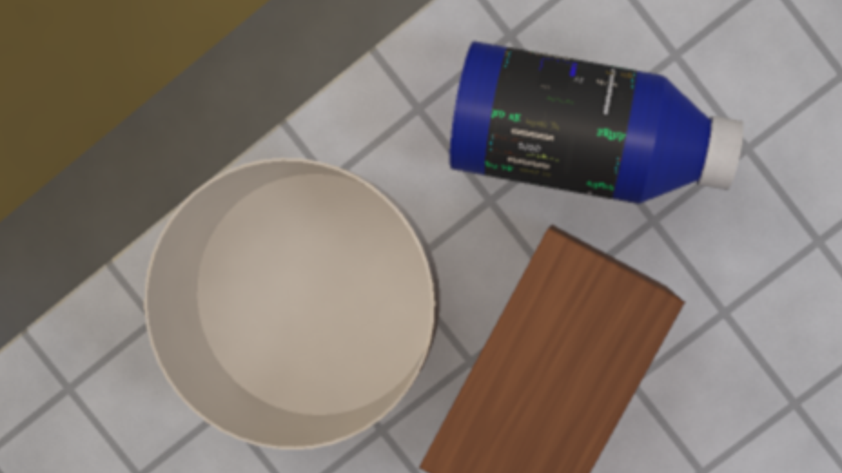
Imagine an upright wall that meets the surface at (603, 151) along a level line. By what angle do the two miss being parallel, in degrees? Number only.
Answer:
70
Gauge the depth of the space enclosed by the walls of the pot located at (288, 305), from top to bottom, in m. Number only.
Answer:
0.050
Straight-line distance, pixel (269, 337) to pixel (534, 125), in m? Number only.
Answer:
0.165
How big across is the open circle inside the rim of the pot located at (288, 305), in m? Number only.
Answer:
0.120
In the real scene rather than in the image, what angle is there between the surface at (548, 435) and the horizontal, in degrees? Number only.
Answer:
0
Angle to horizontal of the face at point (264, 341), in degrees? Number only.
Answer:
0
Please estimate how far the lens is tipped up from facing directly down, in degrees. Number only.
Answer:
8
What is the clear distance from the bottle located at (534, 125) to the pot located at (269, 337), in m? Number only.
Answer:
0.027
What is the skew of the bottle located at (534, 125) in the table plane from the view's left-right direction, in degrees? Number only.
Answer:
10
